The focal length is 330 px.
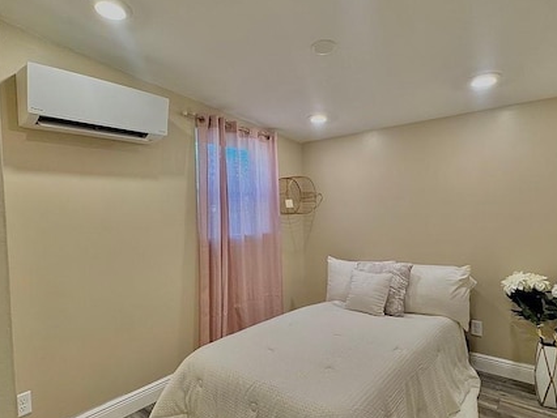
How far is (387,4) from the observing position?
4.86ft

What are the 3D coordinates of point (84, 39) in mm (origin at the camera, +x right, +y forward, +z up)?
(-1040, 1756, 897)

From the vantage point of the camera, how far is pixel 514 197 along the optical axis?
2635 mm

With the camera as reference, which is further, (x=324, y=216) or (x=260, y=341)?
(x=324, y=216)

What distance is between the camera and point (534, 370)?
2.46m

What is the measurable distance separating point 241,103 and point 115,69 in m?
0.92

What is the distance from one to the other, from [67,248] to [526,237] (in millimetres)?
3206

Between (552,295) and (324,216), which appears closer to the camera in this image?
(552,295)

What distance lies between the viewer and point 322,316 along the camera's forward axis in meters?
2.44

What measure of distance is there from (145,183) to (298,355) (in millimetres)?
1502

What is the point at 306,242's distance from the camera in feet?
12.4

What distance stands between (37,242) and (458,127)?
3.19 m

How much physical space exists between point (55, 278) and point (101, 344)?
511 millimetres

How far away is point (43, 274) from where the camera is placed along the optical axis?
1728mm

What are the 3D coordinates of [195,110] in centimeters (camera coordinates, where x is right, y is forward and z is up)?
(-66, 260, 77)

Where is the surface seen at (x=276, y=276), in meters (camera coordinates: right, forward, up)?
(-0.03, 3.17, -0.66)

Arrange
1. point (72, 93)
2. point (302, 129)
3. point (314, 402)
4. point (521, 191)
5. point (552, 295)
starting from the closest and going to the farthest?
point (314, 402)
point (72, 93)
point (552, 295)
point (521, 191)
point (302, 129)

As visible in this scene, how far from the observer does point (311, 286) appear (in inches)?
147

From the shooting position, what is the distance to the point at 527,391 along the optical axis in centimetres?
240

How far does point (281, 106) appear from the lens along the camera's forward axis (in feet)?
8.80

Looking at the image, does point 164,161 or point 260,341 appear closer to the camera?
point 260,341

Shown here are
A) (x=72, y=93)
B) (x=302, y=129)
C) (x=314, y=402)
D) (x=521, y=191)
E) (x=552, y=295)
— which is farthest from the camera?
(x=302, y=129)

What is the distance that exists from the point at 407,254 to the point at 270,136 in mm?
1718
